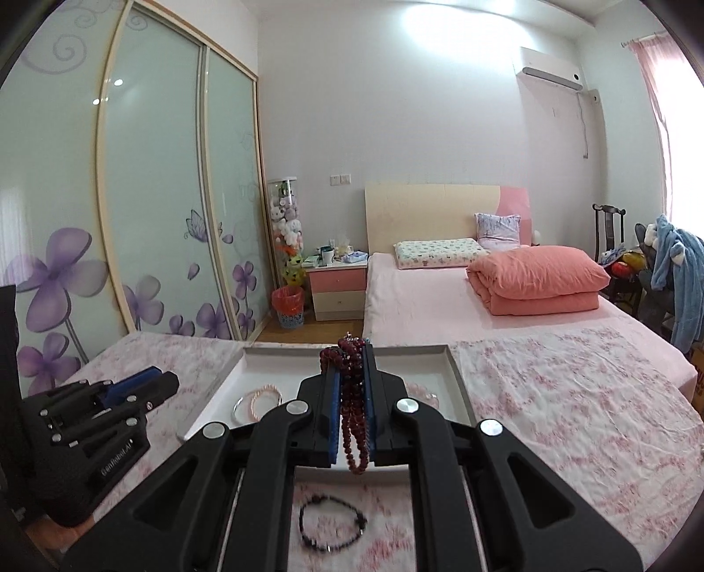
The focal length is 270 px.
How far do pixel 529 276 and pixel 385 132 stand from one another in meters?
1.681

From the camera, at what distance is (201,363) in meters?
0.429

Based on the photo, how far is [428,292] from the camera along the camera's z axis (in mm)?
1441

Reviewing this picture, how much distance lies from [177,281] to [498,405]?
1455 millimetres

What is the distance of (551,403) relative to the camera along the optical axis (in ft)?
0.846

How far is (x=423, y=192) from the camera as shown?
209.6 cm

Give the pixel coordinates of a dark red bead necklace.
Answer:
(352, 423)

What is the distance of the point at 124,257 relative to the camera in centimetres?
84.7

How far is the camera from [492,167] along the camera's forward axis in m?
2.004

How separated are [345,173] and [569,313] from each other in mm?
1943

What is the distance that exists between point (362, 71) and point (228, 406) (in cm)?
257.7

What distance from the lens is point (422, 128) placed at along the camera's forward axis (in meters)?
1.977

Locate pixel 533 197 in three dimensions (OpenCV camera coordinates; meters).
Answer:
(1.705, -0.825, 2.028)

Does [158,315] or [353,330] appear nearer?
[158,315]

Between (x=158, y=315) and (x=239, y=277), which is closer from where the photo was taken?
(x=158, y=315)

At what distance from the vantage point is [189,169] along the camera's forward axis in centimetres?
126.7

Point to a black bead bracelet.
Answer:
(332, 526)

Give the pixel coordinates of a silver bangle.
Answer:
(260,403)

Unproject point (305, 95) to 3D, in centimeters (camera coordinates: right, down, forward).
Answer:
(-41.5, -169.3, 196.1)

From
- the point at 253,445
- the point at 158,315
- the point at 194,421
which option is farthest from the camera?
the point at 158,315
